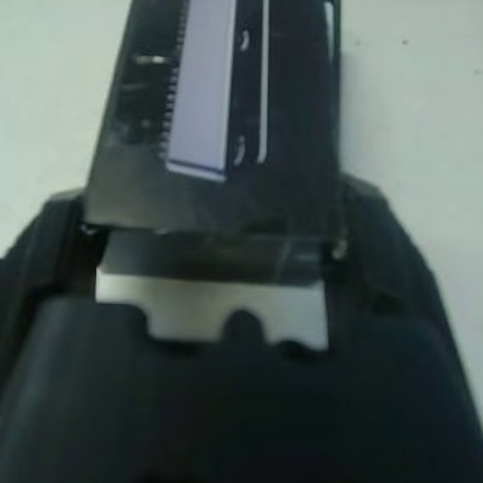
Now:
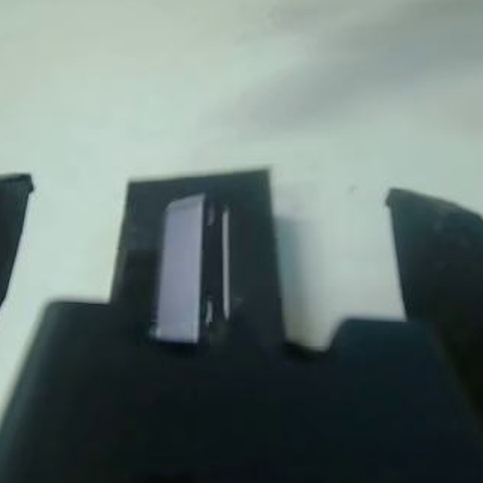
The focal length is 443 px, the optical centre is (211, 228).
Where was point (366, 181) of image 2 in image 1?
[420, 36]
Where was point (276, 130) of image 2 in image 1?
out of view
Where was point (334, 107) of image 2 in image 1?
out of view
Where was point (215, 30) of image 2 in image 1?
out of view
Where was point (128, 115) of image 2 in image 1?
out of view
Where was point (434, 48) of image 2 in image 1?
out of view
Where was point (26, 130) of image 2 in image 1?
out of view
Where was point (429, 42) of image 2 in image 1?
out of view
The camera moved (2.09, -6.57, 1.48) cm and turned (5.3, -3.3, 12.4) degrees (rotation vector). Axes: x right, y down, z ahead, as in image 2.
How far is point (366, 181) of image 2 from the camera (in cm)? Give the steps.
Match in image 1: (420, 36)
Lens distortion: small
Without the rotation = (420, 36) rotated by (-5.3, 3.3, -12.4) degrees = (401, 37)
Parallax in y = 37 − 181 = -144 px
Pixels from centre = 37 − 228 = -191 px
Depth = (focal length × move down − pixels from centre × move ahead) ÷ parallax = (443 × (-6.57) − (-191) × 1.48) ÷ (-144) = (-2910.51 − (-282.68)) ÷ (-144) = -2627.83 ÷ (-144) = 18.2 cm
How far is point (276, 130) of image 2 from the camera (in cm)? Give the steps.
Match in image 1: out of view, so can't triangulate
Depth by eye ≈ 21.0 cm
